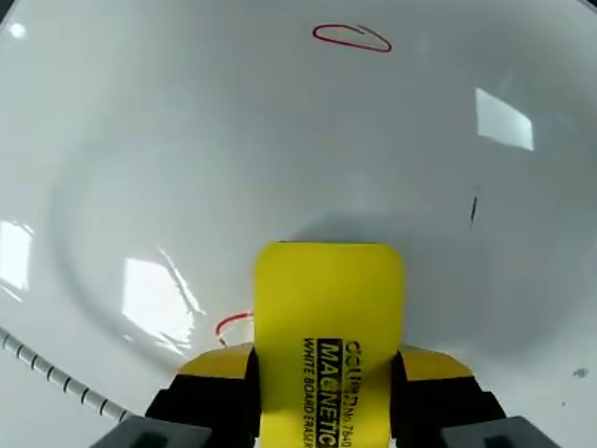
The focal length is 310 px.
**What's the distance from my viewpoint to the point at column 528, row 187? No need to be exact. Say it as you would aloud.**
Thirteen centimetres

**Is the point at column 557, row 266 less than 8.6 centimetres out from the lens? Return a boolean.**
False

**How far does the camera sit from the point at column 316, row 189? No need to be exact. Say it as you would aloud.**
Fourteen centimetres

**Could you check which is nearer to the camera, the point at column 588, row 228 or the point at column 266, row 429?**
The point at column 266, row 429

